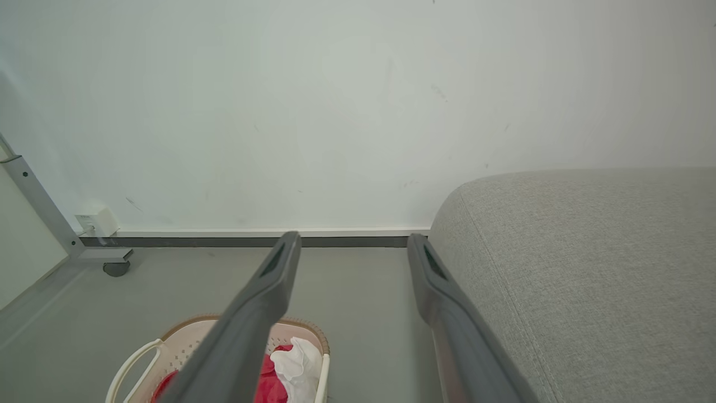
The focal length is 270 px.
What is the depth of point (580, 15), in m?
0.477
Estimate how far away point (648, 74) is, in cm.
51.2
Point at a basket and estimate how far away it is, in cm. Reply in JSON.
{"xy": [175, 347], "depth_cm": 46.6}
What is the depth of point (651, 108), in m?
0.546
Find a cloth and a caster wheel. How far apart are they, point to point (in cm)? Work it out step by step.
Cloth: at (299, 361), depth ≈ 38.9 cm
Caster wheel: at (115, 269), depth ≈ 79.2 cm
Offset across the image ≈ 63.9 cm
Depth offset = 79.2 − 38.9 = 40.3 cm
Distance = √(offset across the image² + depth offset²) = √(63.9² + 40.3²) = 75.5 cm
